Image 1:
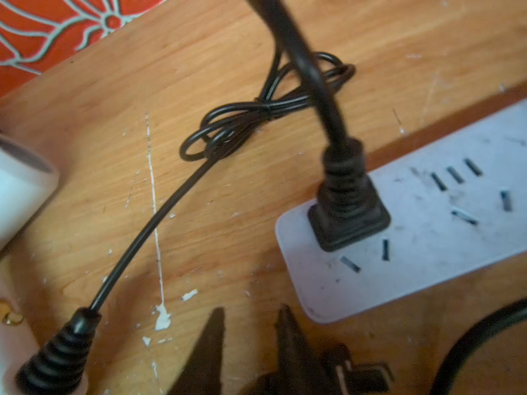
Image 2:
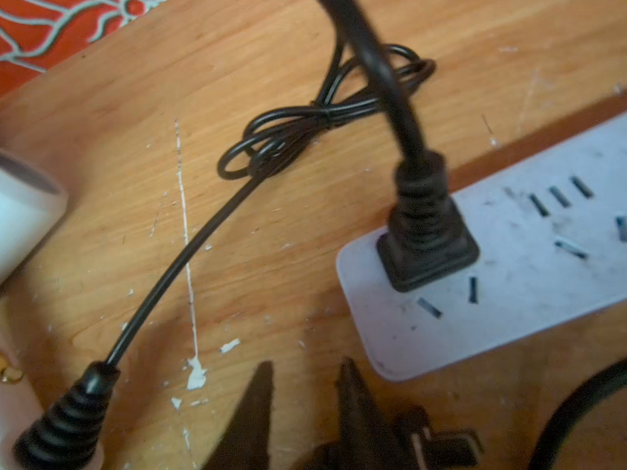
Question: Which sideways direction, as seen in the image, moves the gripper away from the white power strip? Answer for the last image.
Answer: left

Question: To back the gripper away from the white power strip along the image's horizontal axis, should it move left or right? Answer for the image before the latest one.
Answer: left

